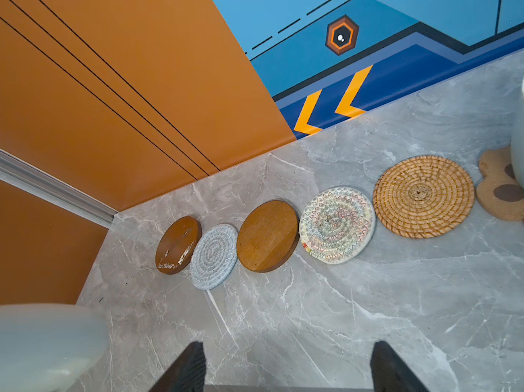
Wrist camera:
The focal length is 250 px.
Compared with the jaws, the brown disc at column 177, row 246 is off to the left.
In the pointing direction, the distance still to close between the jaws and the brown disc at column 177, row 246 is 33.1 centimeters.
